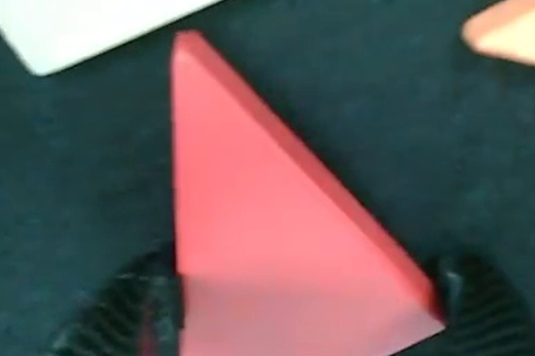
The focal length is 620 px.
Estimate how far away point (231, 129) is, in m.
0.095
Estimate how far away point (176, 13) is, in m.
0.087
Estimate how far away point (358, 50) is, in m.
0.088
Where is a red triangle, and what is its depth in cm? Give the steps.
Pixel: (301, 294)
Edge pixels: (176, 240), (386, 233)
Size in the image = √((386 − 176)² + (240 − 233)²) = 210 px
Physical size ≈ 3.6 cm
Depth = focal length × physical size / size in the image = 620 × 3.6 / 210 = 10.6 cm
